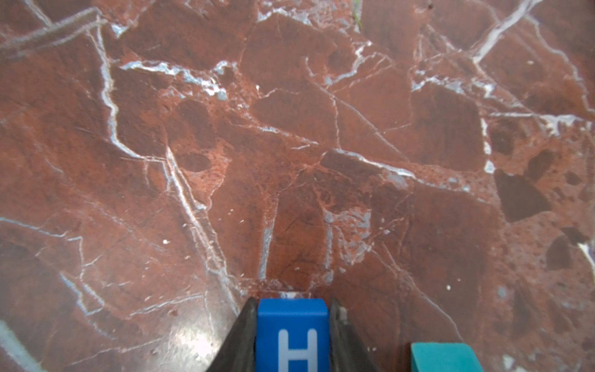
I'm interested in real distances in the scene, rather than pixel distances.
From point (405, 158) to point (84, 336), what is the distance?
0.173 meters

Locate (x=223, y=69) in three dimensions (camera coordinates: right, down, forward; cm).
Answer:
(-3.5, -5.8, 10.9)

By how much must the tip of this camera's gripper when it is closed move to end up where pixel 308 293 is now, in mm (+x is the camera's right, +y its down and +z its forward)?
(10, -3, 6)

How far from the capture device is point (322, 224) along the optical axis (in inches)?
4.09

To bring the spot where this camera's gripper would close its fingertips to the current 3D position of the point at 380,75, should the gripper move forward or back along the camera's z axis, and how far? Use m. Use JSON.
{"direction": "forward", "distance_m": 0.018}

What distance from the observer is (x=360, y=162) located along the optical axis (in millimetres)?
107

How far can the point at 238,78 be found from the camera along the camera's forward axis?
10.9 cm

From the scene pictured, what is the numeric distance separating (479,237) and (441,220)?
0.021 meters

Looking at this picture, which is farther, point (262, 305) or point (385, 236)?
point (385, 236)

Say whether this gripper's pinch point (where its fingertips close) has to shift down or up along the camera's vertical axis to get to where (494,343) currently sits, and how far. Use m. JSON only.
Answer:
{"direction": "down", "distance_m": 0.020}

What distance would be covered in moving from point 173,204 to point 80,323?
6.4cm

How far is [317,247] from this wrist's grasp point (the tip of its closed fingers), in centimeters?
2.8

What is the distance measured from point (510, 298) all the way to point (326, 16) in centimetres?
16.5

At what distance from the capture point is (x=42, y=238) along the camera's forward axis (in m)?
0.099

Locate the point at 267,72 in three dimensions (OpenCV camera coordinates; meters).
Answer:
(-0.012, -0.056, 0.110)

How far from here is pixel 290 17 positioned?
0.113 m

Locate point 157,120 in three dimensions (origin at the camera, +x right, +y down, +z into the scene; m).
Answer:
(-0.066, -0.032, 0.106)

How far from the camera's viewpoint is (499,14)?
11.8 centimetres

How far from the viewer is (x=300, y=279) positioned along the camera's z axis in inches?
3.98

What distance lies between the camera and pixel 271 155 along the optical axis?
10.6 centimetres

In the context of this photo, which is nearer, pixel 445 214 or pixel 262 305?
pixel 262 305

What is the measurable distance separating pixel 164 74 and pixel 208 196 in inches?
2.49

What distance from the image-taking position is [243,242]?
102 millimetres
